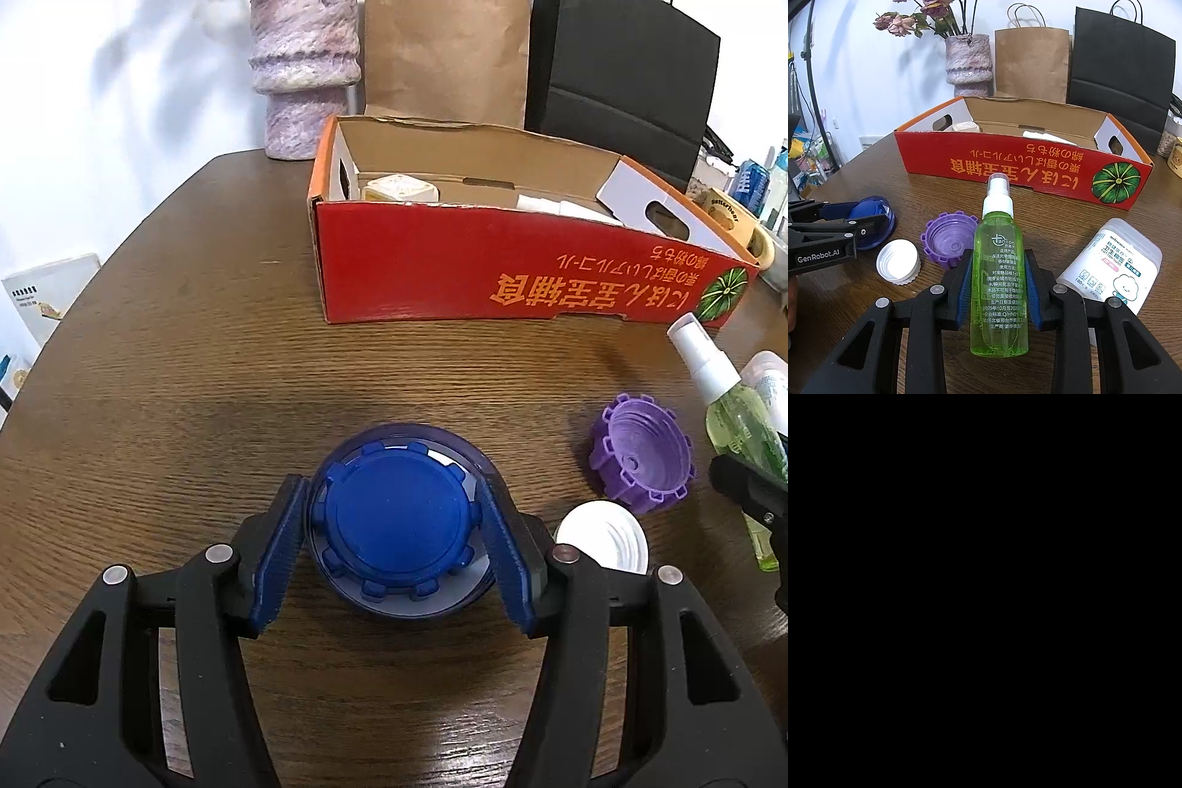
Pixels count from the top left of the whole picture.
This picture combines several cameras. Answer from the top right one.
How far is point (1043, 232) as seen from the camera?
172 millimetres

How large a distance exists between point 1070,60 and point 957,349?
55.5 centimetres

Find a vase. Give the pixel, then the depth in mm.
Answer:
(968, 63), 387 mm

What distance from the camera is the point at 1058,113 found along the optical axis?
337 millimetres

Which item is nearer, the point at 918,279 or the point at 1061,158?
the point at 918,279

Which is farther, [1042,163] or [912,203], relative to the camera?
[912,203]

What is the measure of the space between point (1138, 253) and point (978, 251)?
0.113 metres

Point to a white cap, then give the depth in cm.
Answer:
(898, 262), 14.1 cm

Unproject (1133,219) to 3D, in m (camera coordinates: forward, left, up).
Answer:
(0.173, -0.181, -0.025)

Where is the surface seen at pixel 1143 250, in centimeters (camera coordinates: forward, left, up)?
(9.5, -11.5, -3.8)

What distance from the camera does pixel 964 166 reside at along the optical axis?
0.225m

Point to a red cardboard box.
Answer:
[1016, 169]

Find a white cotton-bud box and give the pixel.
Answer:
[1113,263]

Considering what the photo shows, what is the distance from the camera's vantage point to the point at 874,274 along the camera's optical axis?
0.468 ft

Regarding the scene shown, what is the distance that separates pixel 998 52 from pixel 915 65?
36.2cm

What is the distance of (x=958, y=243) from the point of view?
0.153 meters

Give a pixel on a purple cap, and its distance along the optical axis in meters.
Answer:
(949, 239), 0.156 meters

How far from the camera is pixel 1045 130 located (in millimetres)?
371

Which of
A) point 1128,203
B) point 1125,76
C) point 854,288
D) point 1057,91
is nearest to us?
point 854,288

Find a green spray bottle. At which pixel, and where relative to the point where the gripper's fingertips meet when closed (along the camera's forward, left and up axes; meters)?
[999, 272], offset (-0.036, 0.003, 0.003)

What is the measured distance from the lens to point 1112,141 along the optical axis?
0.254m

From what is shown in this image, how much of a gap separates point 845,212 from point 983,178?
17.7 cm

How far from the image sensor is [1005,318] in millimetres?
77
